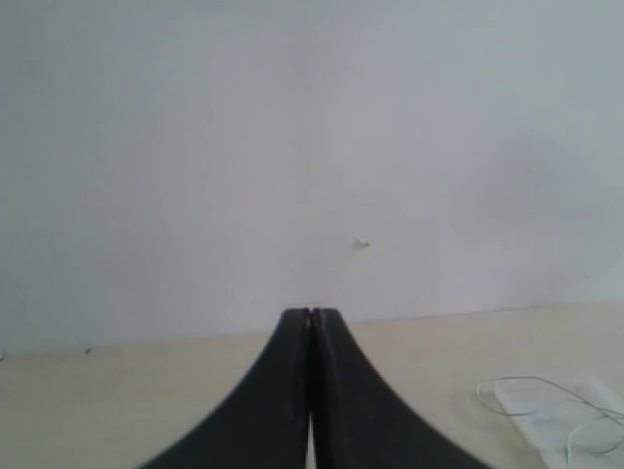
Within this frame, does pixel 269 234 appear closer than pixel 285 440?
No

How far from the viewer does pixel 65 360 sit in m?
0.67

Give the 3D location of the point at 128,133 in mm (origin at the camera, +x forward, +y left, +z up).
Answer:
(612, 230, 127)

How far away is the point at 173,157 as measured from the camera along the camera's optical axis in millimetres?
627

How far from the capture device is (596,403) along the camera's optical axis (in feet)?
1.71

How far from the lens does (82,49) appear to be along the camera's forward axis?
57.7 centimetres

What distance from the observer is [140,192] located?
2.087 ft

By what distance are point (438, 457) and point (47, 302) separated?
714mm

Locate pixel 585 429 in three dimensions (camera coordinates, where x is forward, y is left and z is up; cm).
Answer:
(48.5, -26.2, -18.6)

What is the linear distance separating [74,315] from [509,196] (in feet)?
2.04

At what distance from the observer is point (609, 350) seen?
623 mm

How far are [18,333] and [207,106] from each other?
40.5cm

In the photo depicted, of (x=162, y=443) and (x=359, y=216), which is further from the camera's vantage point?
(x=359, y=216)

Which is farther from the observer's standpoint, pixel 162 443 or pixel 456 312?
pixel 456 312

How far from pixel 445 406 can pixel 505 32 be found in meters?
0.47

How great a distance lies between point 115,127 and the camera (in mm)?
608

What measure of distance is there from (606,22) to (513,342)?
435 millimetres

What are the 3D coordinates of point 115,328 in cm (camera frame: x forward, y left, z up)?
(69.1, 27.3, -13.0)

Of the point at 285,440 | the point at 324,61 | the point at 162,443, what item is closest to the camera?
the point at 285,440

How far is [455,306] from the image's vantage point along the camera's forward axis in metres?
0.73

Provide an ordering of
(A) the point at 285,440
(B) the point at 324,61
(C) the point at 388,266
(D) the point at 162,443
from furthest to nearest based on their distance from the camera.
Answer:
(C) the point at 388,266 > (B) the point at 324,61 > (D) the point at 162,443 > (A) the point at 285,440

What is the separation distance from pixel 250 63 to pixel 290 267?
0.913 feet

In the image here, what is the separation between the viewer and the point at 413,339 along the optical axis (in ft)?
2.20
